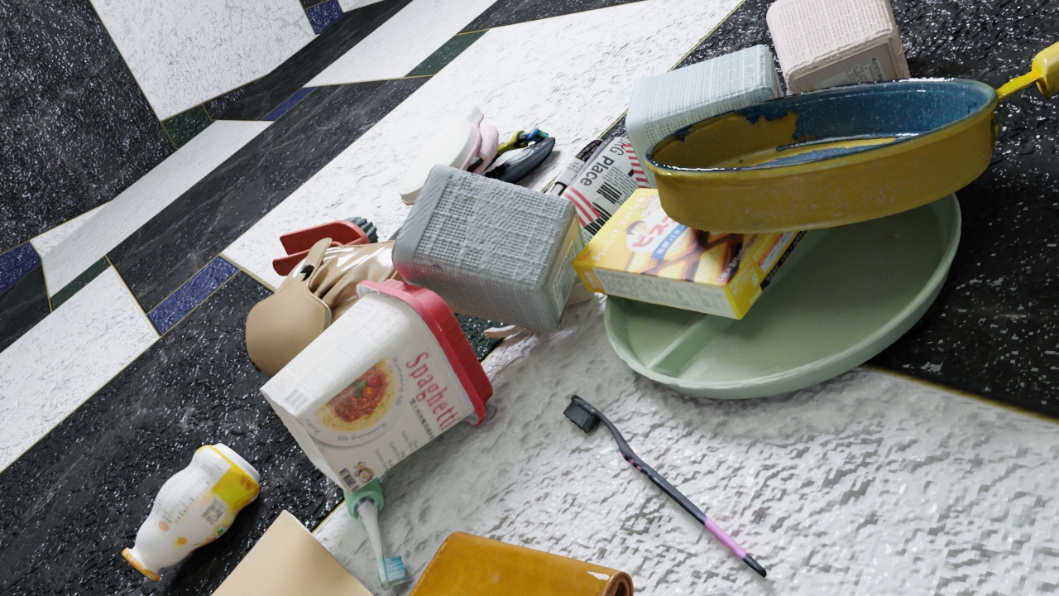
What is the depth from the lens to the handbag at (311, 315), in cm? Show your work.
Edge pixels: (248, 354), (392, 241)
Actual size across the view ≈ 17.3 cm
Size in the image = √((392 - 248)² + (354 - 241)²) = 183 px
Focal length ≈ 760 px
Distance = focal length × actual size / size in the image = 760 × 17.3 / 183 = 71.8 cm
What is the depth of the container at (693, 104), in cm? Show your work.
Edge pixels: (631, 144), (768, 46)
Actual size across the view ≈ 13.7 cm
Size in the image = √((768 - 631)² + (144 - 46)²) = 168 px
Distance = focal length × actual size / size in the image = 760 × 13.7 / 168 = 62.0 cm
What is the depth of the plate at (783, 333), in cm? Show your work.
Edge pixels: (610, 345), (960, 232)
Actual size across the view ≈ 24.3 cm
Size in the image = √((960 - 610)² + (345 - 232)²) = 368 px
Distance = focal length × actual size / size in the image = 760 × 24.3 / 368 = 50.2 cm
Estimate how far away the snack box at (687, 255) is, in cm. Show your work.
Edge pixels: (572, 264), (802, 233)
Actual size across the view ≈ 15.7 cm
Size in the image = √((802 - 572)² + (264 - 233)²) = 232 px
Distance = focal length × actual size / size in the image = 760 × 15.7 / 232 = 51.4 cm
